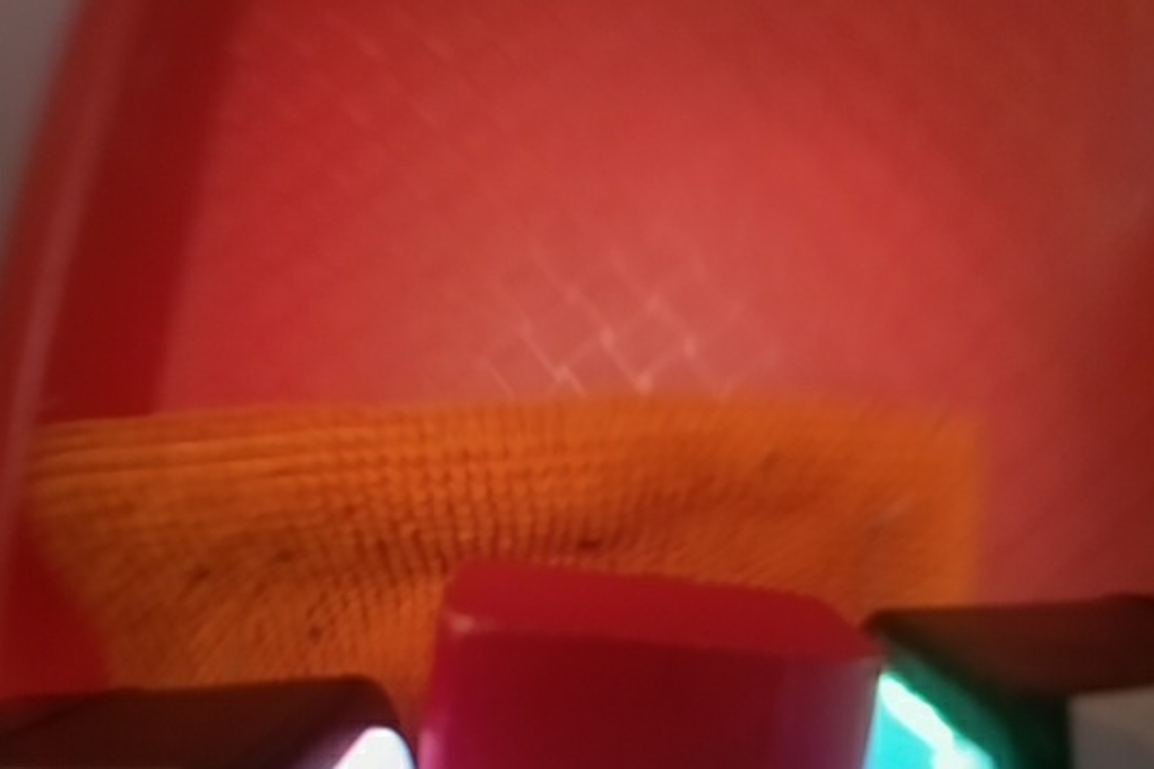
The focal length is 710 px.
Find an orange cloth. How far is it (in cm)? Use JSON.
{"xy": [402, 527], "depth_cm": 9.1}
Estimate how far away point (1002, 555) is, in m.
0.096
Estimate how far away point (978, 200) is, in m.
0.099
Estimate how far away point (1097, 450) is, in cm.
9.7
